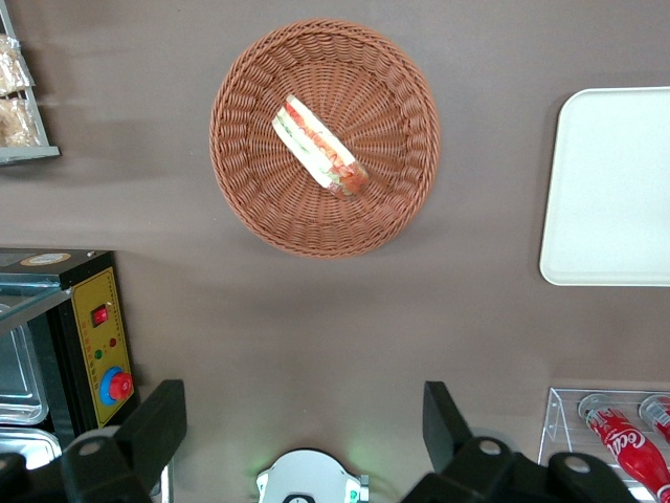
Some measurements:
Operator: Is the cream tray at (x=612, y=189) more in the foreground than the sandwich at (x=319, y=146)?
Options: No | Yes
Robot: No
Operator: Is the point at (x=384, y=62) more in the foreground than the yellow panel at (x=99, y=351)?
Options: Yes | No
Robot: Yes
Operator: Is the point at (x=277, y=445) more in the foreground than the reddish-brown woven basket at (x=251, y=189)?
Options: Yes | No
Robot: No
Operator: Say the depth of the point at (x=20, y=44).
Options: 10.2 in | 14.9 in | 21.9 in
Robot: 21.9 in
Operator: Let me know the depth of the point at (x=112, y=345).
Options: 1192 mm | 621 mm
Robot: 621 mm
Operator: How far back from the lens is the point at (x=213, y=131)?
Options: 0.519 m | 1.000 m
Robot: 0.519 m
